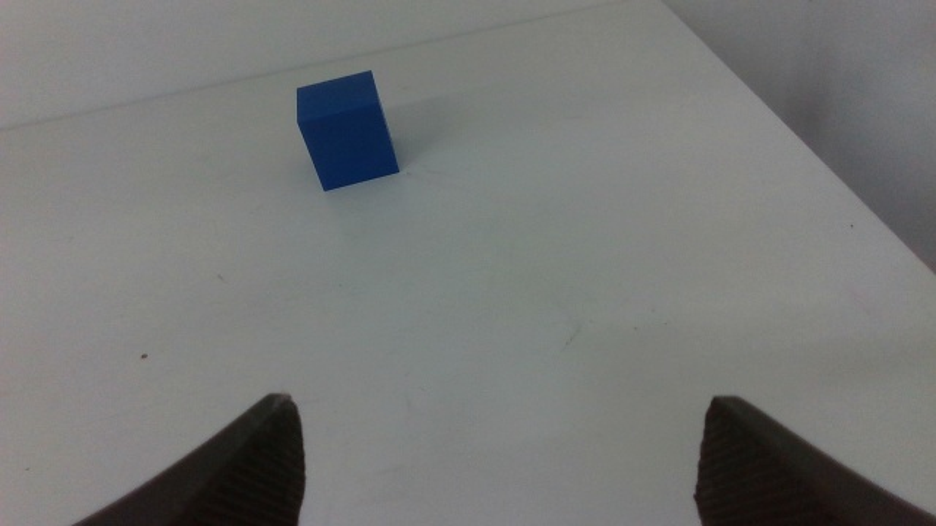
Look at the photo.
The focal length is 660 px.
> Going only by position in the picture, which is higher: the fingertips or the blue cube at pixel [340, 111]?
The blue cube at pixel [340, 111]
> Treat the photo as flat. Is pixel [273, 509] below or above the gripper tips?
Below
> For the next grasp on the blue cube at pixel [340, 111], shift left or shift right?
Left
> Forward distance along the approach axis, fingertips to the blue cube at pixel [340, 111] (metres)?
0.308 m
